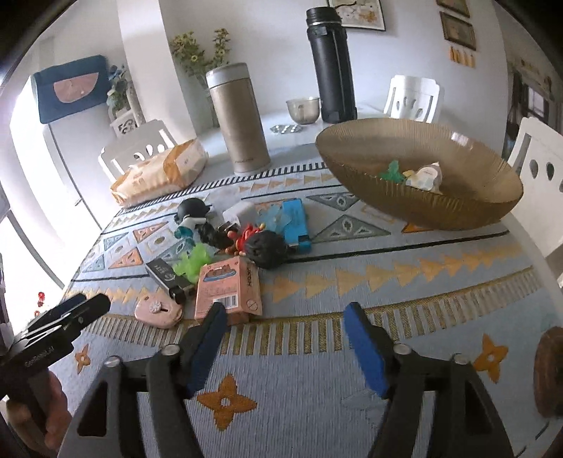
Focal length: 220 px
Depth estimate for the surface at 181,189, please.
approximately 37.2 cm

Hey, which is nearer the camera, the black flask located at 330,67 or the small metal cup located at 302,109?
the black flask

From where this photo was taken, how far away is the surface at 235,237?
approximately 21.7 cm

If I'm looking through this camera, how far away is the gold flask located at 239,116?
approximately 29.0 cm

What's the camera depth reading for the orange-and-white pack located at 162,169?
approximately 33.1 cm

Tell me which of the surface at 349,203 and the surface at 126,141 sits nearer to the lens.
the surface at 349,203

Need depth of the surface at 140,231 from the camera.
approximately 30.8 cm

